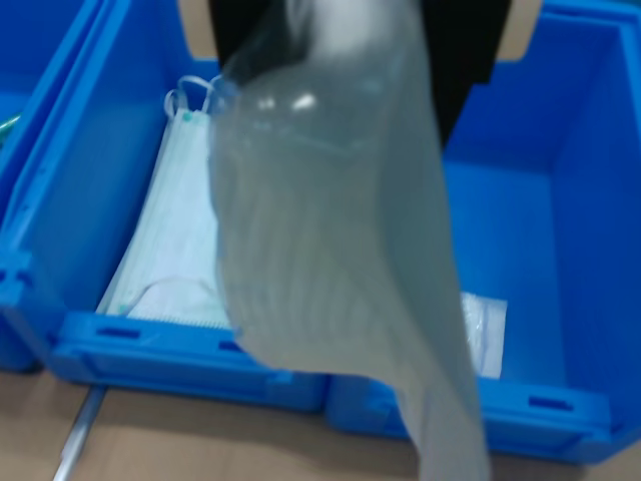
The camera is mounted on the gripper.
(1) Could you estimate how far the spot at (149, 346) is from the camera? Reply in plain English.
Solution: Along the camera's viewing axis, the spot at (149, 346) is 11.9 inches out.
(2) Could you estimate how far the bin @ (561, 200) is from the camera? Reply in plain English.
Solution: Along the camera's viewing axis, the bin @ (561, 200) is 16.6 inches out.
(3) Could you estimate how far the spot at (126, 234) is from the camera? Reply in plain English.
Solution: Along the camera's viewing axis, the spot at (126, 234) is 15.5 inches out.
